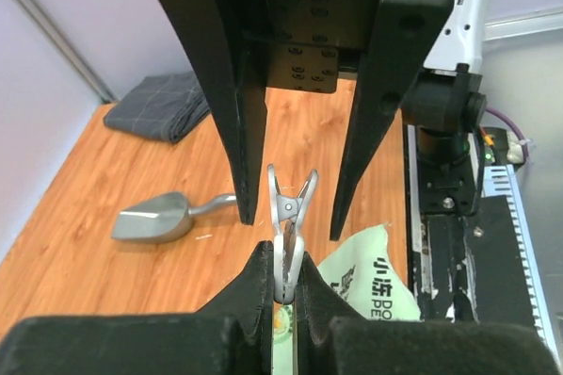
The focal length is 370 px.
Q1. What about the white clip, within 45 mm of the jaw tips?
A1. Yep.

